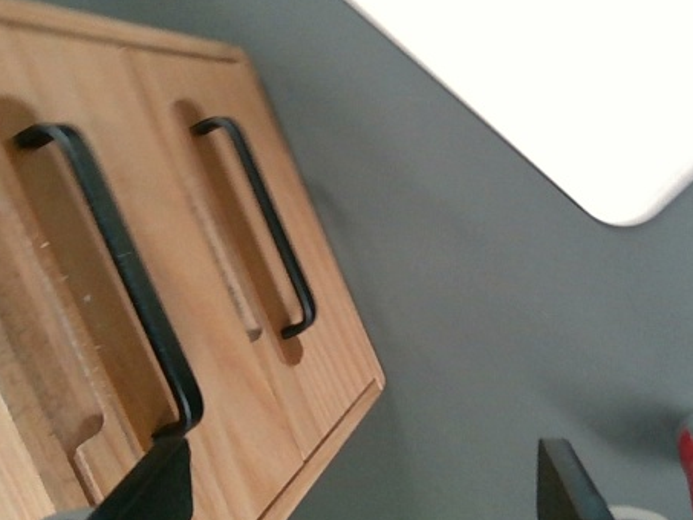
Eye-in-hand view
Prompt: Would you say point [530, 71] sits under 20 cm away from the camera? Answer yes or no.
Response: No.

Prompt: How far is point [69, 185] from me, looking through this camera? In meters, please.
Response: 0.315 m.

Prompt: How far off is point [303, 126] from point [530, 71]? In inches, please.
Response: 8.1 in.

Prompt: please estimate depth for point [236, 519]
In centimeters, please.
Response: 34.2 cm.

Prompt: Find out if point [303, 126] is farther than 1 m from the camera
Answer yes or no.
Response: No.

